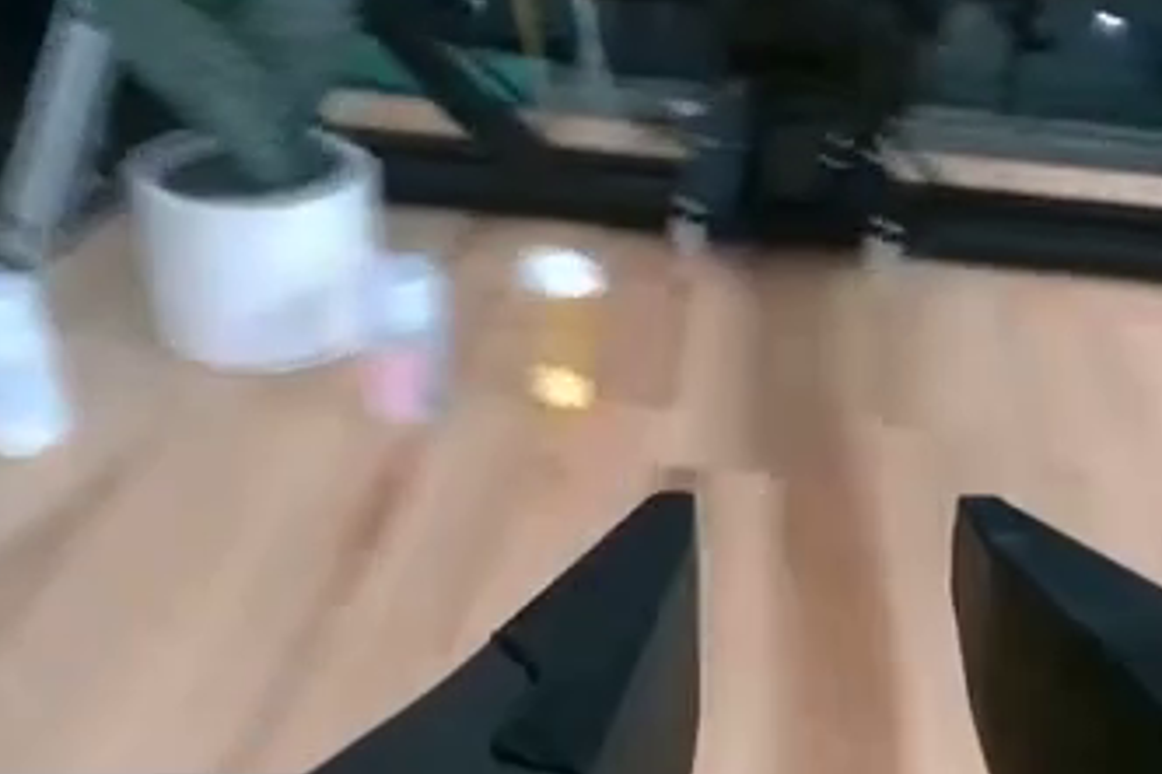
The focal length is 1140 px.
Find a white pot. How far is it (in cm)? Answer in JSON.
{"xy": [260, 253], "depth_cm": 45.2}
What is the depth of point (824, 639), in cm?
36.4
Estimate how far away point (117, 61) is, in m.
0.589
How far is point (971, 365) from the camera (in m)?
0.534
